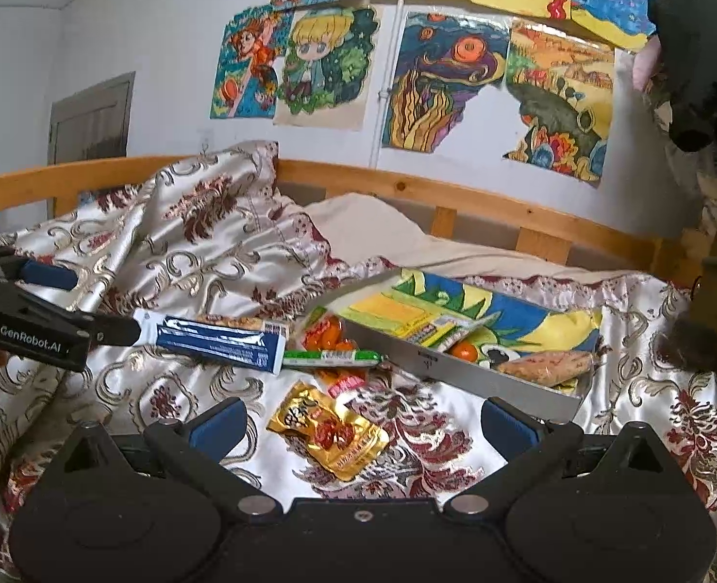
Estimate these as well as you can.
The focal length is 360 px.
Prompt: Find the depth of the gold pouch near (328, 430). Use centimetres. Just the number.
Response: 28.7

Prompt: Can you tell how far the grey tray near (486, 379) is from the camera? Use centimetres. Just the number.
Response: 33.1

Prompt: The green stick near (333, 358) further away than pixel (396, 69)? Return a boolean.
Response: False

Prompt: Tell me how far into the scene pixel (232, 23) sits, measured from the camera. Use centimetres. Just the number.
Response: 84.1

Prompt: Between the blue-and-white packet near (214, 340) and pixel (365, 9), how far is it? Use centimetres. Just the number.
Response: 86.6

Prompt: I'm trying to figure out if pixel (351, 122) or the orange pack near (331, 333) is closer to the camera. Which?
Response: orange pack near (331, 333)

